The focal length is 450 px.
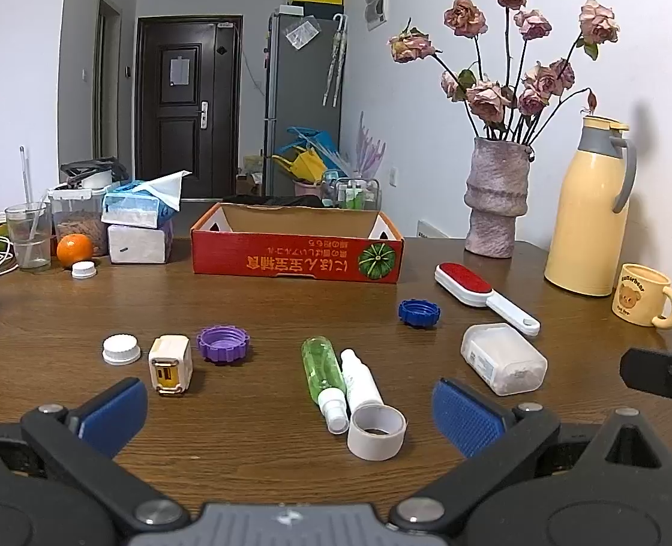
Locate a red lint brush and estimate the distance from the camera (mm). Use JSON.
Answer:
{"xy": [479, 293], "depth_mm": 634}

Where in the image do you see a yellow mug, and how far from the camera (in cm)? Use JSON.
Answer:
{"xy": [644, 293], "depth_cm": 60.1}

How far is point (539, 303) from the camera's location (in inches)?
27.06

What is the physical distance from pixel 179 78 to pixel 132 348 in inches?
190.87

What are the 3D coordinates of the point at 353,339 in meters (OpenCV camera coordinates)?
(0.021, 0.078, 0.529)

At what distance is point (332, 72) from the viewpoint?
317.7 centimetres

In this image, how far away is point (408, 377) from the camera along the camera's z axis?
0.46 metres

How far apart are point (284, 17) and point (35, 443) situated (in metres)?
3.48

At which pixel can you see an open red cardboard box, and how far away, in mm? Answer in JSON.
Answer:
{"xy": [297, 243], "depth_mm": 681}

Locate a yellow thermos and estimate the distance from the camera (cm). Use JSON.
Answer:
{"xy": [590, 213], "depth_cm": 69.0}

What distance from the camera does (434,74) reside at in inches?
68.24

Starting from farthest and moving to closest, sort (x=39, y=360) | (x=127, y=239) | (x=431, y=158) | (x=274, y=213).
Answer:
(x=431, y=158) > (x=274, y=213) > (x=127, y=239) > (x=39, y=360)

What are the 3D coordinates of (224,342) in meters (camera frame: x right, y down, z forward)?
(-0.120, 0.076, 0.475)

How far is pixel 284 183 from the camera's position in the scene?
333.0 cm

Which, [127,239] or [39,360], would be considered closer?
[39,360]

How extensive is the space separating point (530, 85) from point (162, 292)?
0.72 metres

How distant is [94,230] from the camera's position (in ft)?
2.35

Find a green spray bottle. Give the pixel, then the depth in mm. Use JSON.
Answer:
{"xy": [324, 374], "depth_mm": 407}

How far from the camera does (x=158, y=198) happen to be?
689mm

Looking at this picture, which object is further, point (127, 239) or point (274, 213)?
point (274, 213)

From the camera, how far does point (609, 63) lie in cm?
79.8

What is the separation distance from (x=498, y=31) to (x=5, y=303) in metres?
1.48

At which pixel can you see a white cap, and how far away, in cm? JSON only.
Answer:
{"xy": [120, 349], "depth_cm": 42.3}
